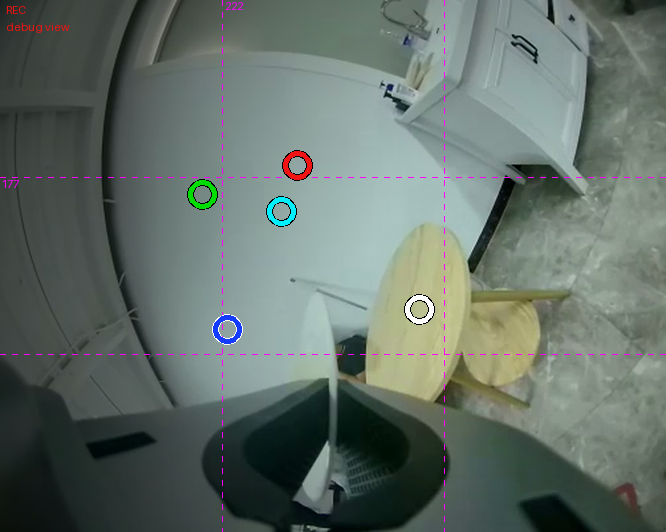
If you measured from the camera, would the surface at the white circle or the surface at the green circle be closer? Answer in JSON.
{"value": "surface at the white circle"}
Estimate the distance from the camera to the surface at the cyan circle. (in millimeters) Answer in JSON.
{"value_mm": 1053}
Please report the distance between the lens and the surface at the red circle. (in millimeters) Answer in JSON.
{"value_mm": 956}
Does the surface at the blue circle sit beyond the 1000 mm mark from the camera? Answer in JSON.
{"value": true}
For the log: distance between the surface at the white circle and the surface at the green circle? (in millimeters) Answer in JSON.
{"value_mm": 1234}
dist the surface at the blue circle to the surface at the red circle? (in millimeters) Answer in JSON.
{"value_mm": 1276}
